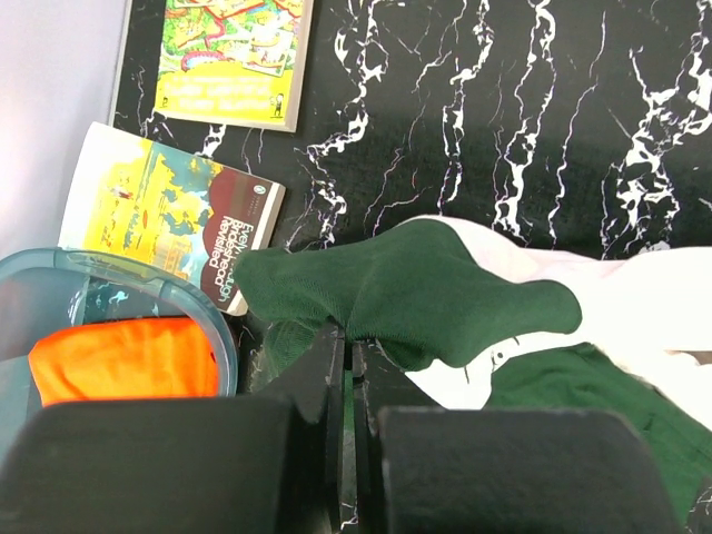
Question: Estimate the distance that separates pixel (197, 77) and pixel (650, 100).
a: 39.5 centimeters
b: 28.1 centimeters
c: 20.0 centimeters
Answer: a: 39.5 centimeters

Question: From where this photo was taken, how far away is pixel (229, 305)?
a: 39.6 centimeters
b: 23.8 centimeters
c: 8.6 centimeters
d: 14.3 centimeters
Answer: a: 39.6 centimeters

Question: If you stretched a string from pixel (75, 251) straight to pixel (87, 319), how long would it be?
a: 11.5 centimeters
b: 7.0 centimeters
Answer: a: 11.5 centimeters

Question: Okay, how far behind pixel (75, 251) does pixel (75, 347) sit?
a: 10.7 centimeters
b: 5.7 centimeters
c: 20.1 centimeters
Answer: b: 5.7 centimeters

